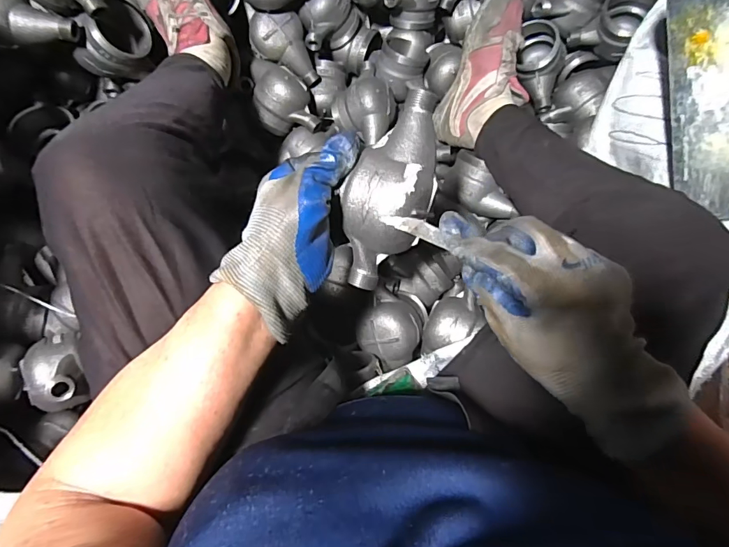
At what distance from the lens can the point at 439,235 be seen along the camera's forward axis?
306 millimetres

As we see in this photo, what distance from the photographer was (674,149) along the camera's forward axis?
0.422m

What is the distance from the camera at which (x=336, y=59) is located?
679 mm

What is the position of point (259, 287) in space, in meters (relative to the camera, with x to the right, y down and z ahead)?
(-0.068, 0.008, 0.268)

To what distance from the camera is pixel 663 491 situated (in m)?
0.259

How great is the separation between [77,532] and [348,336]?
36.5 centimetres

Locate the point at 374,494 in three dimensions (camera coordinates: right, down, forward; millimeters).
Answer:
(4, 104, 208)

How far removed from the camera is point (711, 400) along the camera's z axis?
592 millimetres

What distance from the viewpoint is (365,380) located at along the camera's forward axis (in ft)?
1.612

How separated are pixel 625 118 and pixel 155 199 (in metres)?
0.510

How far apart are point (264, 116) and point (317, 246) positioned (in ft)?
1.358

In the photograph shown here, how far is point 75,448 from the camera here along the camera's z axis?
257mm

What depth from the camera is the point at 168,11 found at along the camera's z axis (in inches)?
19.39

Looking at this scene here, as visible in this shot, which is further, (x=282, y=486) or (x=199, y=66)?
(x=199, y=66)

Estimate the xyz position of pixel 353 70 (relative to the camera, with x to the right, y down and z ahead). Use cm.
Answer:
(-2.0, -34.9, 69.3)

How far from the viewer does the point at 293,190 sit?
279 millimetres

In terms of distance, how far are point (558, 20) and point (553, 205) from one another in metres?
0.370

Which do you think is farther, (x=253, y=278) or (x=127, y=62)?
(x=127, y=62)

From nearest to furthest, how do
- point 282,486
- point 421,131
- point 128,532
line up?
point 282,486, point 128,532, point 421,131

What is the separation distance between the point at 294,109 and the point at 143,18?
8.91 inches

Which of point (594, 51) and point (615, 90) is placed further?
point (594, 51)

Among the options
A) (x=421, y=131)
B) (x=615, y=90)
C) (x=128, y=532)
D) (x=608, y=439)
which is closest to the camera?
(x=128, y=532)

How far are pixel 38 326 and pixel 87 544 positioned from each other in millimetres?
389
